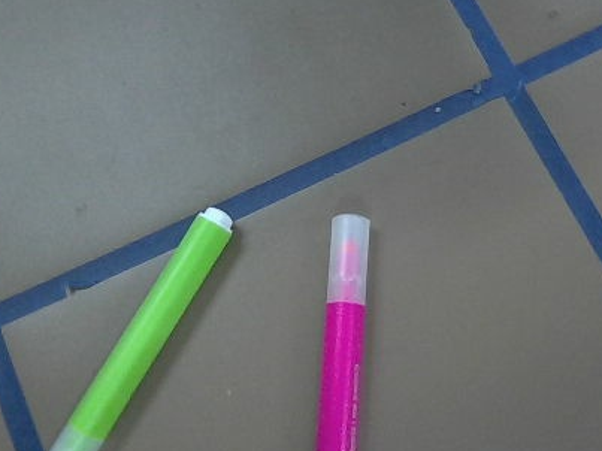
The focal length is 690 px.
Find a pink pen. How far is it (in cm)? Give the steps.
Location: (335, 450)
Endpoints: (320, 393), (358, 396)
Size in pixels = sqrt((358 - 320)^2 + (396 - 393)^2) = 38 px
Physical size: about 1.4 cm
Distance = focal length * physical size / size in pixels = 690 * 1.4 / 38 = 25.4 cm
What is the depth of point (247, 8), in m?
0.312
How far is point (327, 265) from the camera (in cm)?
28.5
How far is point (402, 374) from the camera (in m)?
0.275
